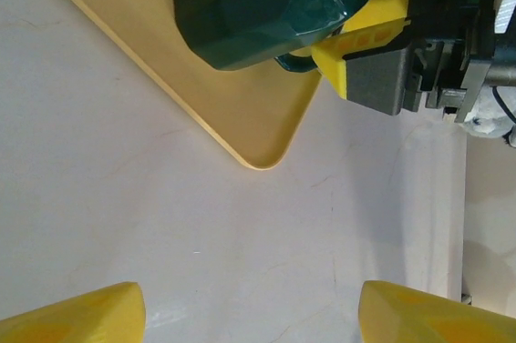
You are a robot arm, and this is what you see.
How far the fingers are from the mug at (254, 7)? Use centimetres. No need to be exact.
16
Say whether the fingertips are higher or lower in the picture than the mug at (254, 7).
lower
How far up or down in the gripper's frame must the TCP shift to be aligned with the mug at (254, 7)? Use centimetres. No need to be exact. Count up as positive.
7
